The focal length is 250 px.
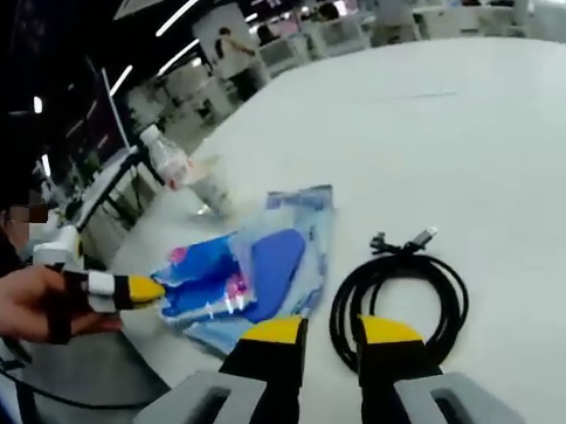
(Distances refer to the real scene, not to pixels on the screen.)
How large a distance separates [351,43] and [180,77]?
3517 mm

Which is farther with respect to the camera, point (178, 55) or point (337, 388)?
point (178, 55)

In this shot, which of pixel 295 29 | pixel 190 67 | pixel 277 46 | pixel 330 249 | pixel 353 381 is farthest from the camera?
pixel 190 67

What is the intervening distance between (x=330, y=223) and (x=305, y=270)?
0.065 metres

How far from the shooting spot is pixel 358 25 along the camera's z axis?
76.35 inches

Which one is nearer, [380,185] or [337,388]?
[337,388]

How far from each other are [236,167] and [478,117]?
18.21 inches

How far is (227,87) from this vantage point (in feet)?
11.454

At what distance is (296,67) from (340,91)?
2485mm

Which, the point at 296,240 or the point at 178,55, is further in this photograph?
the point at 178,55

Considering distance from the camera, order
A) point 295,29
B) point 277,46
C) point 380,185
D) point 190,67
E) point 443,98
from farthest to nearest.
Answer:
point 190,67 → point 295,29 → point 277,46 → point 443,98 → point 380,185

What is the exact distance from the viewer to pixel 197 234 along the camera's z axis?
0.401m

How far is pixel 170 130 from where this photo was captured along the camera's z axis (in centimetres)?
437.0

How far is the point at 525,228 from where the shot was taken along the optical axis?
0.481 feet

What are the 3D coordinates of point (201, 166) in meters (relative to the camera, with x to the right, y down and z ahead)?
(-0.133, -0.071, 0.380)

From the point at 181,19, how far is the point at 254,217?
5.245m

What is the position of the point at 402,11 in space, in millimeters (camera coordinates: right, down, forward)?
(1155, -2129, 1722)

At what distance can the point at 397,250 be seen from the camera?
19.5 centimetres

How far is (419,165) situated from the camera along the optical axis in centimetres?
27.2

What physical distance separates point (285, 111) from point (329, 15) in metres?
2.134

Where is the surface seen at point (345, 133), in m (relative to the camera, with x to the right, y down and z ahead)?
(0.106, -0.136, 0.402)

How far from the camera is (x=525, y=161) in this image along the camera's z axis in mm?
184

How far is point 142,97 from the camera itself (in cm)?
419.4
